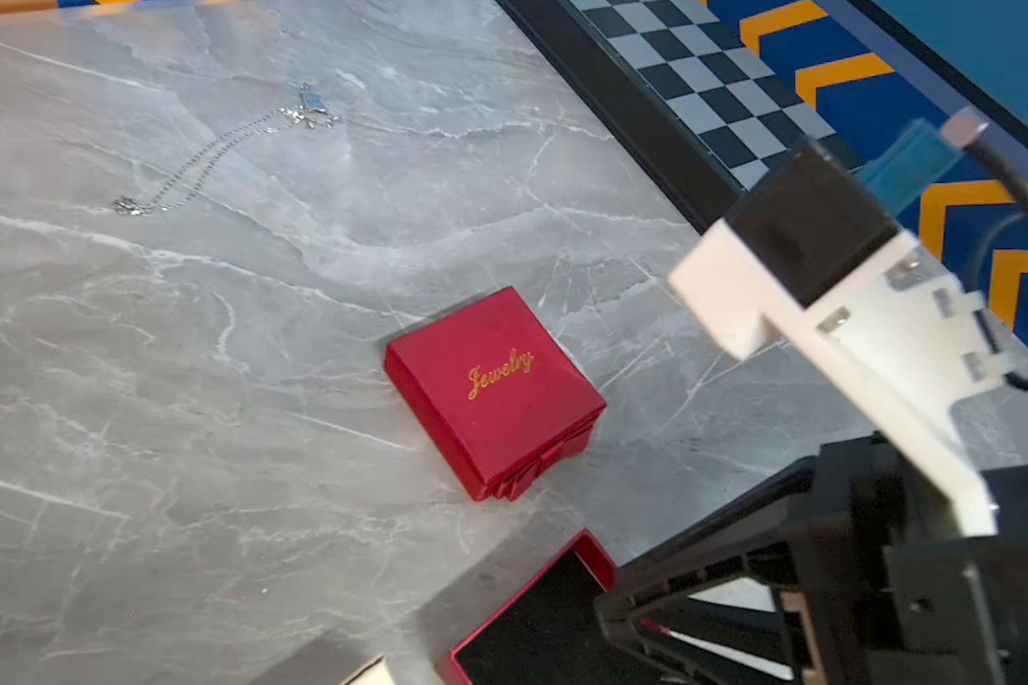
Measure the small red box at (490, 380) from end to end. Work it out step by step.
Actual size ≈ 9.2 cm
Opposite edges: (447, 317), (550, 466)
Size in pixels = √((550 − 447)² + (466 − 317)²) = 181 px
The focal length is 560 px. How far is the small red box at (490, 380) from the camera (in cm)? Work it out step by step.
Depth = focal length × actual size ÷ size in pixels = 560 × 9.2 ÷ 181 = 28.5 cm
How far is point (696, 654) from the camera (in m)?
0.178
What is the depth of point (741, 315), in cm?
14.5
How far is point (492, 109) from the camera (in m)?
0.425
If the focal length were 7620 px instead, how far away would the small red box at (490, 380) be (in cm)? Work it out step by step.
Depth = focal length × actual size ÷ size in pixels = 7620 × 9.2 ÷ 181 = 387.3 cm
